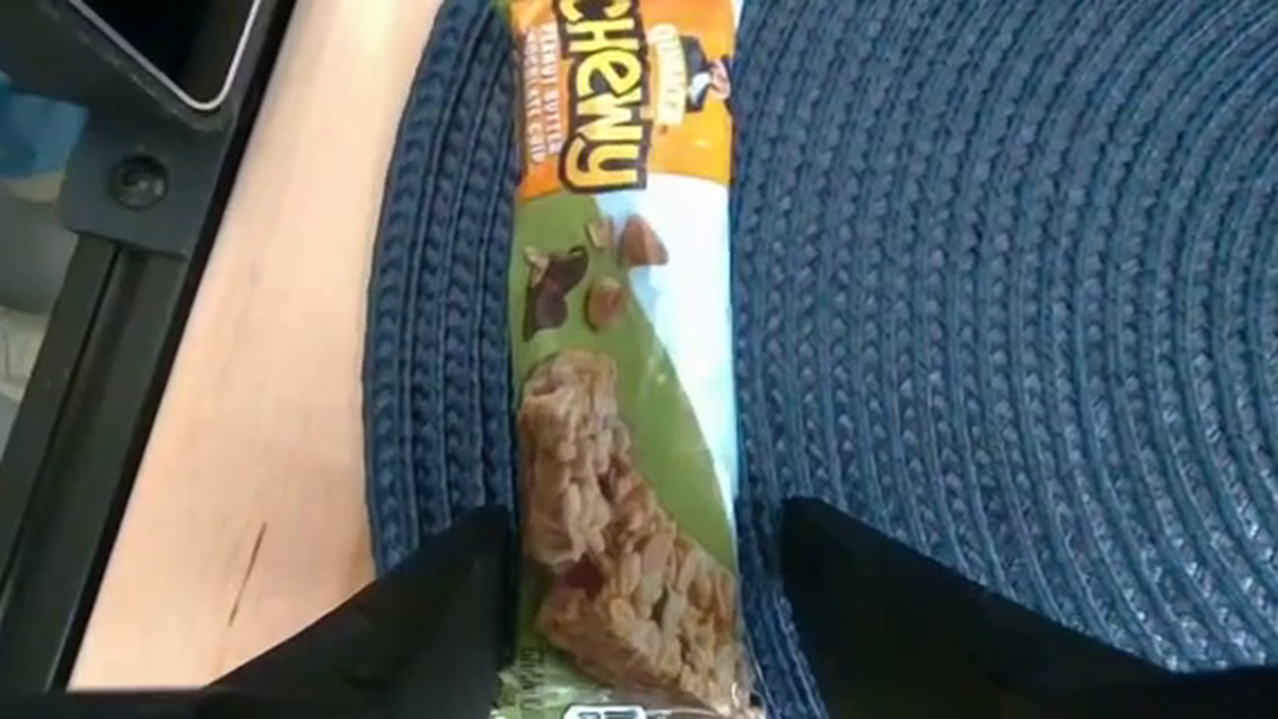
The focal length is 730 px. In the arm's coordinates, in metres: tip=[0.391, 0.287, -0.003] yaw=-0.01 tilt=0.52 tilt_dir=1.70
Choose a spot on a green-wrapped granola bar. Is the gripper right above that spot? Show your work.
Green-wrapped granola bar: at (625, 450)
Going straight down, the gripper lands at: (651, 528)
Offset right in the picture ≈ -0.004 m
Offset up in the picture ≈ 0.009 m
Picture right, in the arm's axes = (cos(yaw), sin(yaw)) = (cos(-0.01), sin(-0.01)) = (1.000, -0.010)
Picture up, in the arm's axes = (-sin(yaw), cos(yaw)) = (0.010, 1.000)
Move = offset right × picture right + offset up × picture up = -0.004 × (1.000, -0.010) + 0.009 × (0.010, 1.000) = (-0.004, 0.009) m
New position = tip + move = (0.391, 0.287) + (-0.004, 0.009) = (0.387, 0.296) m
Length of the move = √((-0.004)² + 0.009²) = 0.010 m
Lined up (within 0.02 m)? 0.010 < 0.02, so yes
